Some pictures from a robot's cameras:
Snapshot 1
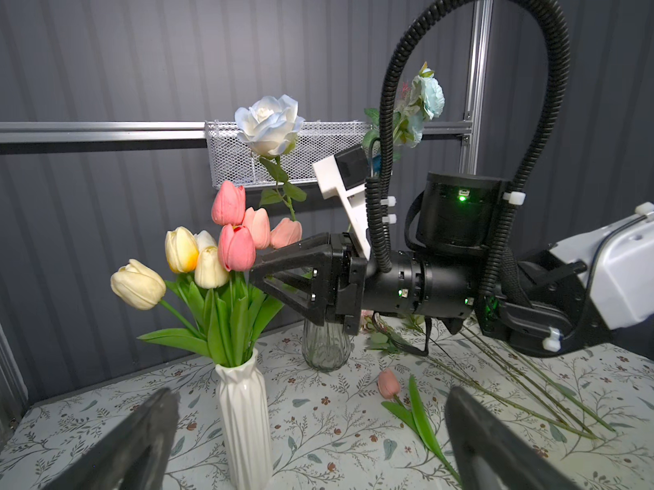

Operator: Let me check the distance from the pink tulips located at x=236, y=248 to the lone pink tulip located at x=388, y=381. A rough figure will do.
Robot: 37cm
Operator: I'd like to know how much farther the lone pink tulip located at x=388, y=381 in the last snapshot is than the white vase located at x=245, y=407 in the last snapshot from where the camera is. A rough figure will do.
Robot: 17cm
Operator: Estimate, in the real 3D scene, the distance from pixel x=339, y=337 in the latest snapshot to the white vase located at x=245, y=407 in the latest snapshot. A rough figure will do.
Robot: 26cm
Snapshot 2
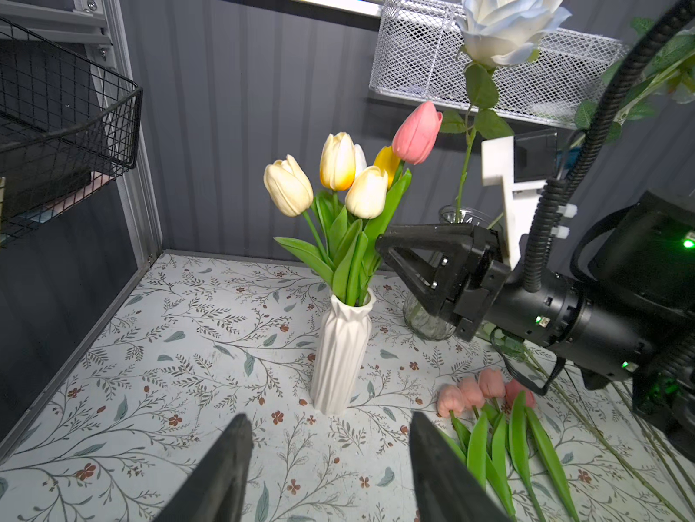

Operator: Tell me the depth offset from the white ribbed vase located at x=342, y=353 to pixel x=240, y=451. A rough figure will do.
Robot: -25cm
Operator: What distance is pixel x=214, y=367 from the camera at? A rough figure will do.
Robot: 42cm
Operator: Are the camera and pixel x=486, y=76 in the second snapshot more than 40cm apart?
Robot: no
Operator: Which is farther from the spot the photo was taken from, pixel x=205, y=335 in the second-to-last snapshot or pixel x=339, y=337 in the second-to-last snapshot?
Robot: pixel x=339, y=337 in the second-to-last snapshot
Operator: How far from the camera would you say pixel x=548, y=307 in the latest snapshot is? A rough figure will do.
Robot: 23cm
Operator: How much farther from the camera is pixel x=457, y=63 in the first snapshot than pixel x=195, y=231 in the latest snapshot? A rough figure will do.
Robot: 18cm
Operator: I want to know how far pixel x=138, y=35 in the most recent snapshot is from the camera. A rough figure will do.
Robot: 44cm
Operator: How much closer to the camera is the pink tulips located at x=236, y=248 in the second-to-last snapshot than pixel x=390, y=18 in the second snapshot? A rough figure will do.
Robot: 16cm
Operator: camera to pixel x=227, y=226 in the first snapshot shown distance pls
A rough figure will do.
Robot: 27cm
